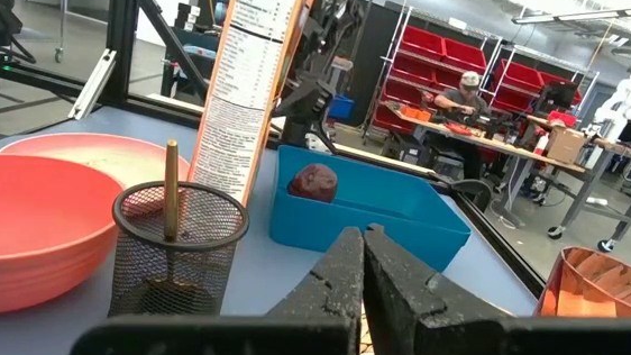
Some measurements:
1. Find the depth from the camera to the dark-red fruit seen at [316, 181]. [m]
Somewhere near 0.52 m.
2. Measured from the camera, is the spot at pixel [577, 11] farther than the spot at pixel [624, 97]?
yes
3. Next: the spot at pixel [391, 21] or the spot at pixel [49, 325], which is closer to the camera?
The spot at pixel [49, 325] is the nearer one.
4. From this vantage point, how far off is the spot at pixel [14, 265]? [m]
About 0.23 m.
